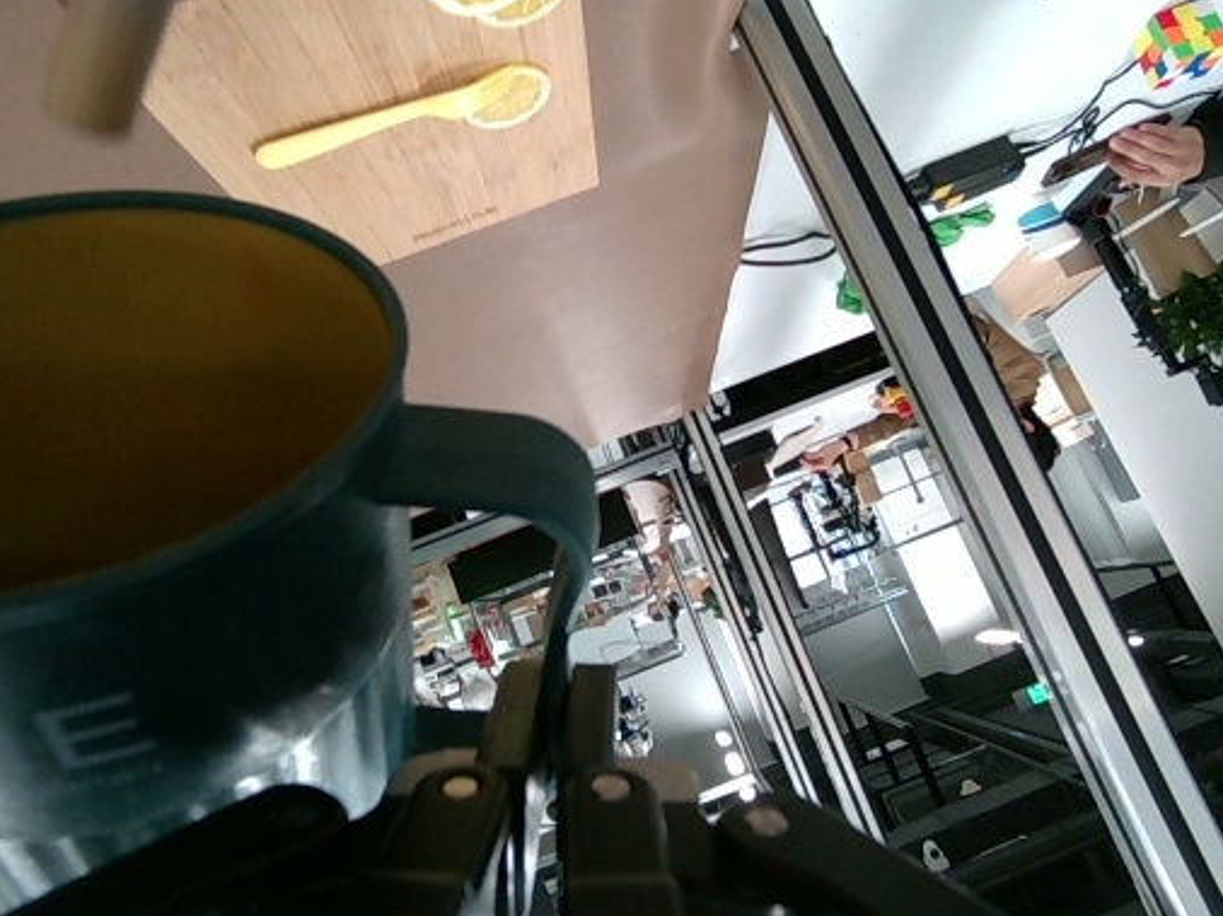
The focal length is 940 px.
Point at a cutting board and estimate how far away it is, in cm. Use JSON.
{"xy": [315, 32], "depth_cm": 47.4}
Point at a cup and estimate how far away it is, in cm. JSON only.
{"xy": [134, 450], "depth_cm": 16.2}
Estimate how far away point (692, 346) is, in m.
1.378
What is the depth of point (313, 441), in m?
0.154
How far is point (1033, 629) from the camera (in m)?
0.495
